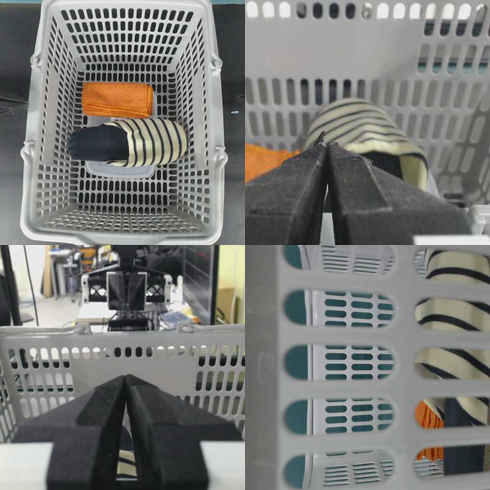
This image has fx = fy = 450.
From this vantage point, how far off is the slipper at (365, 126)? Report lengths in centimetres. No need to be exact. 43 cm
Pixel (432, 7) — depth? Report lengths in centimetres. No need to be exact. 47 cm
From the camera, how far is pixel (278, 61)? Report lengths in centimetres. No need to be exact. 48 cm
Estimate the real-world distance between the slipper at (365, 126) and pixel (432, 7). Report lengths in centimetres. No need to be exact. 14 cm
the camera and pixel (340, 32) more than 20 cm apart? yes
